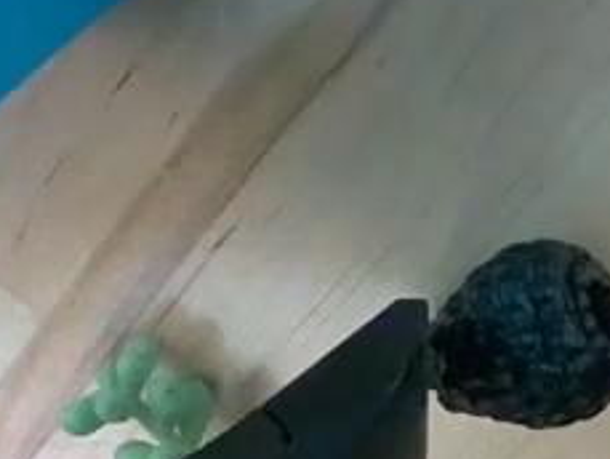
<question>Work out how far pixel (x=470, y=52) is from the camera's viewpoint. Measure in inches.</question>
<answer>Around 4.2in</answer>
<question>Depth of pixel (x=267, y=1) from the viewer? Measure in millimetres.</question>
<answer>Around 110mm</answer>
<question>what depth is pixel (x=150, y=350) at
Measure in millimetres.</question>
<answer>Around 127mm</answer>
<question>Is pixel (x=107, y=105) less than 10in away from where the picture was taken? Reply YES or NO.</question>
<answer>YES</answer>
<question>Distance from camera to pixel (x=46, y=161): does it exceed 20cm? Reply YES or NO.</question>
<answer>NO</answer>
